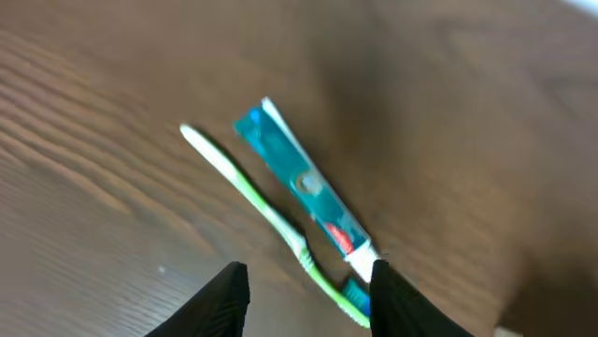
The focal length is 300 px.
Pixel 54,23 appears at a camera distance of 22.3 centimetres.
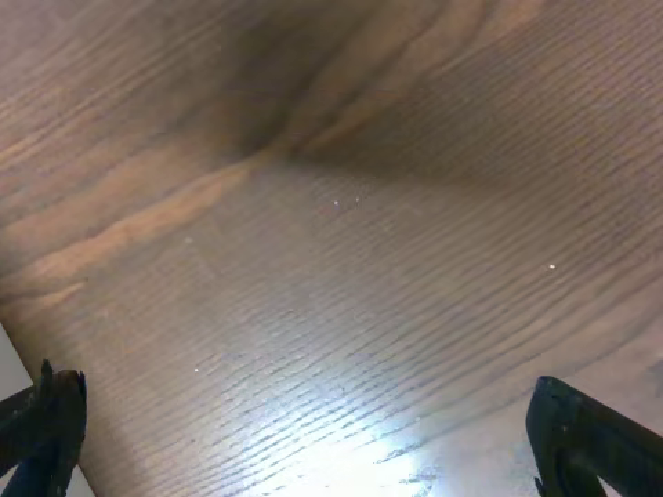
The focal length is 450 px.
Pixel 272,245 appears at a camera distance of 23.5 centimetres.
